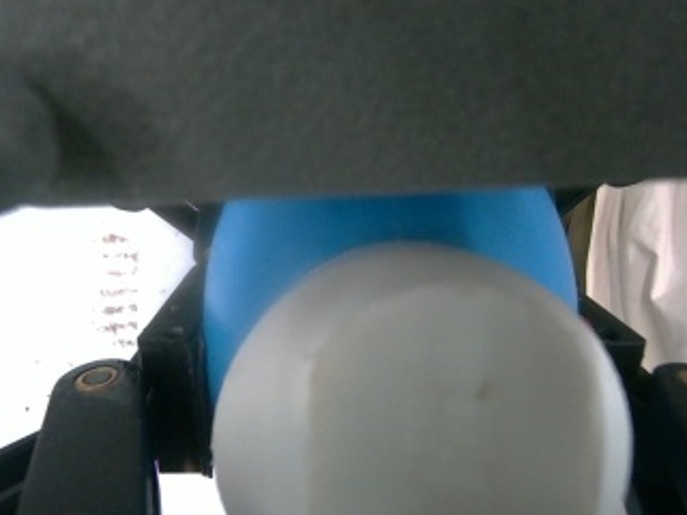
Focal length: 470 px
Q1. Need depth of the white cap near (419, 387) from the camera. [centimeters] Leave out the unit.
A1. 5.3

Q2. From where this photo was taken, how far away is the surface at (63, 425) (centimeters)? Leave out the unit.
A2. 6.0

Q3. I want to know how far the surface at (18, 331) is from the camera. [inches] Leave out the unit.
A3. 11.3

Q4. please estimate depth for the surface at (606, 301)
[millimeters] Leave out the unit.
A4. 355

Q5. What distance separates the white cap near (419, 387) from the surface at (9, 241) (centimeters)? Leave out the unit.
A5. 31.8

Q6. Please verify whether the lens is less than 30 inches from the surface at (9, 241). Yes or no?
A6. yes

